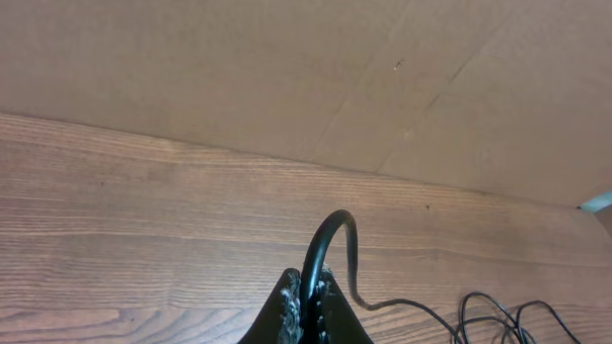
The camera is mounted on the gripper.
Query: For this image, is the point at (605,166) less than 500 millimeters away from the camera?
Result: No
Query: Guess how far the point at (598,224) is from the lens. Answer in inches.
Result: 35.1 inches
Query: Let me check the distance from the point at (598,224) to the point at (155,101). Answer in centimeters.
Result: 113.9 centimeters
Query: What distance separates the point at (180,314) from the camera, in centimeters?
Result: 37.3 centimeters
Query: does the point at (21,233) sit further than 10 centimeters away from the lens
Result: Yes
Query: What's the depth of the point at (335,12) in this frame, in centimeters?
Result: 39.4 centimeters
